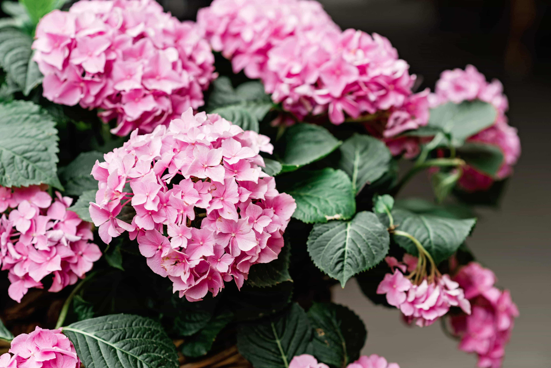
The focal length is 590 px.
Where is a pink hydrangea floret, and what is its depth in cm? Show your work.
Location: (194, 202)
Edges: (96, 162), (283, 241)
Size in the image = √((283 - 96)² + (241 - 162)²) = 203 px
Physical size ≈ 13.6 cm
Depth = focal length × physical size / size in the image = 590 × 13.6 / 203 = 39.5 cm
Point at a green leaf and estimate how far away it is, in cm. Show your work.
Location: (432, 233)
Edges: (394, 223), (466, 237)
Size in the image = √((466 - 394)² + (237 - 223)²) = 73 px
Physical size ≈ 5.9 cm
Depth = focal length × physical size / size in the image = 590 × 5.9 / 73 = 47.7 cm
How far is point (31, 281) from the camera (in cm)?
43.7
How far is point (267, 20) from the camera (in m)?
0.563
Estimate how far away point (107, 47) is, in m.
0.470
